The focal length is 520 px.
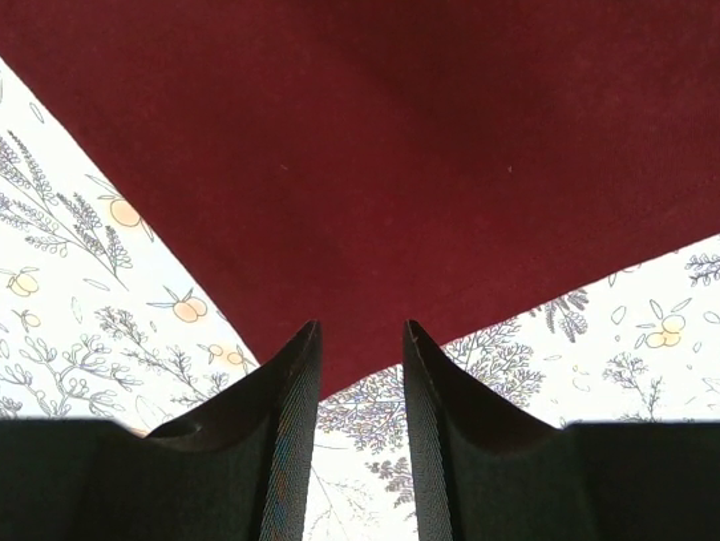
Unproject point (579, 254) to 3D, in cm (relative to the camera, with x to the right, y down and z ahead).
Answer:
(8.0, -0.6, 18.8)

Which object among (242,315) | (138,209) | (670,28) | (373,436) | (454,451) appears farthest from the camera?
(373,436)

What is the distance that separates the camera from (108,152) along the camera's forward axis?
17.9 cm

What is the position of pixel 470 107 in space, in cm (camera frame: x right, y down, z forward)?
(3.5, -5.1, 16.2)

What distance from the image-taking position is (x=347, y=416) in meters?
0.246

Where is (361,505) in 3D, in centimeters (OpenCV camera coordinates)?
(0.1, 12.7, 28.3)

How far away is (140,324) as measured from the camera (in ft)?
0.732

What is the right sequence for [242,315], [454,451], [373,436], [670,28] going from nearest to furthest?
[454,451], [670,28], [242,315], [373,436]

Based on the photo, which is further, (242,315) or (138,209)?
(242,315)

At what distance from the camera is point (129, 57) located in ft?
0.529

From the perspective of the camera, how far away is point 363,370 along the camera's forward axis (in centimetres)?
22.7

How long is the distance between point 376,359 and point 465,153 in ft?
0.317

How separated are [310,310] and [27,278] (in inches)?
4.60

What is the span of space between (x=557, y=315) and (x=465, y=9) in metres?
0.120

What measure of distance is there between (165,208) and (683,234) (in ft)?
0.606

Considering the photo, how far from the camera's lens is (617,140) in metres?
0.164

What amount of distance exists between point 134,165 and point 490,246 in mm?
129

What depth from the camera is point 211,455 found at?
46 millimetres

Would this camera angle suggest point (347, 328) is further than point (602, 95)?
Yes

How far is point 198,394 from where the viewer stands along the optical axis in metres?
0.244

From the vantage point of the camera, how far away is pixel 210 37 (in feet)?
0.514

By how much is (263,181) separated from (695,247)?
156 mm
